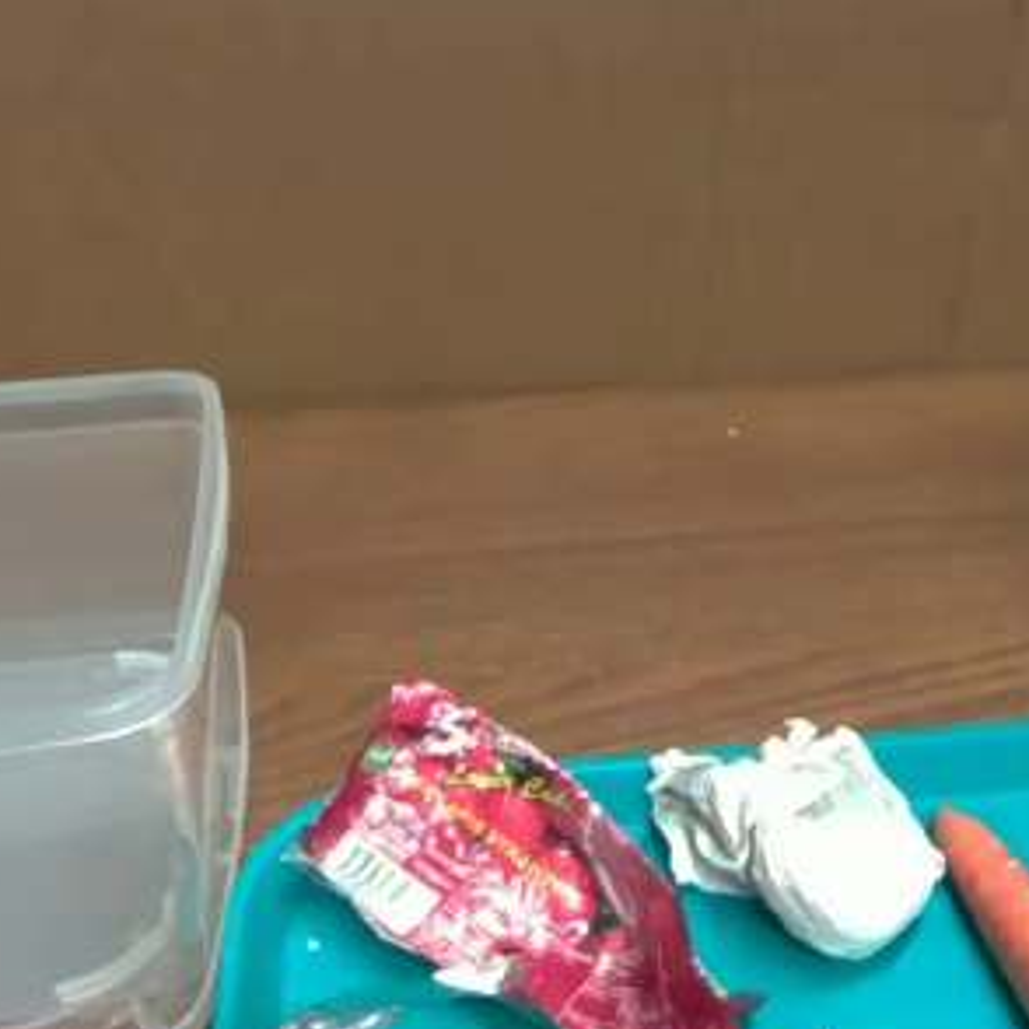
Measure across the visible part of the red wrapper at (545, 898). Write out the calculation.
Real size ≈ 12.2 cm
Opposite edges: (350, 771), (737, 1023)
Apparent size = √((737 - 350)² + (1023 - 771)²) = 462 px
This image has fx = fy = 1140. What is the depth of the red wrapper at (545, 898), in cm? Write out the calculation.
Depth = focal length × real size / apparent size = 1140 × 12.2 / 462 = 30.1 cm
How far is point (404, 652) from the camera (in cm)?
42.1
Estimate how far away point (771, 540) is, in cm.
49.0
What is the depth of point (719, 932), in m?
0.301
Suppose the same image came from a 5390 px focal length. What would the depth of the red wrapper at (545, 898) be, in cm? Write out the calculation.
Depth = focal length × real size / apparent size = 5390 × 12.2 / 462 = 142.3 cm
